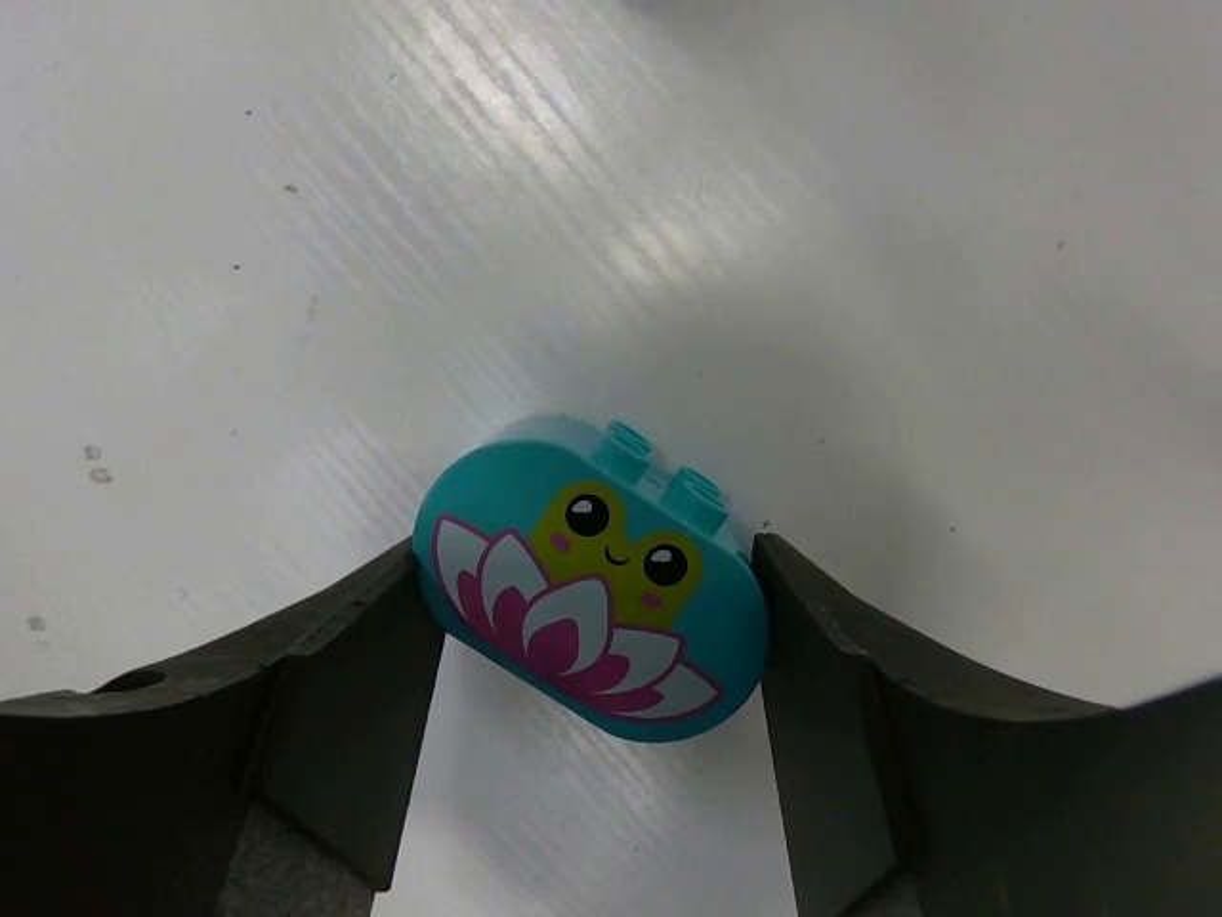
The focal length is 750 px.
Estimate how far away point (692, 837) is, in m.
0.162
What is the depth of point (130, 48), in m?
0.143
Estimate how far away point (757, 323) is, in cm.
14.4
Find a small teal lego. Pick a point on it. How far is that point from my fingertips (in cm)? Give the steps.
Where the fingertips would meet: at (598, 549), depth ≈ 14.9 cm
Small teal lego: at (587, 564), depth ≈ 12.1 cm
Ahead = object depth − fingertip depth = 12.1 − 14.9 = -2.8 cm
Right of the fingertips ≈ -0.1 cm
Down from the fingertips ≈ -0.1 cm
Total distance = √(ahead² + right² + down²) = √((-2.8)² + (-0.1)² + (-0.1)²) = 2.8 cm
